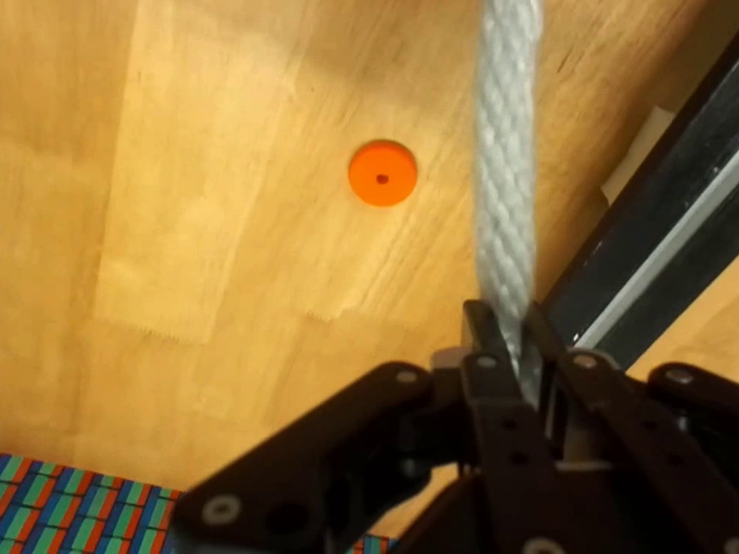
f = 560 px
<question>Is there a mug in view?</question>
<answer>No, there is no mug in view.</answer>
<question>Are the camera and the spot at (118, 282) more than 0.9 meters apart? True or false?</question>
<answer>False</answer>
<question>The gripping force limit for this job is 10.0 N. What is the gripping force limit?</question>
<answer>The gripping force limit is 10.0 N.</answer>
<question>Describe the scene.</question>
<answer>A black gripper holds a white braided rope above a light wooden surface with a round orange disc on it. A black bar with a silver strip runs along the right side, and a red, green and blue patterned area shows at the lower left.</answer>
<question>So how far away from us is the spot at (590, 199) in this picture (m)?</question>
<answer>~0.319 meters</answer>
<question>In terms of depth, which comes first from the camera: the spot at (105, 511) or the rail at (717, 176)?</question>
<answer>The rail at (717, 176)</answer>
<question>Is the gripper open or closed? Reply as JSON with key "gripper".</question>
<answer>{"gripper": "closed"}</answer>
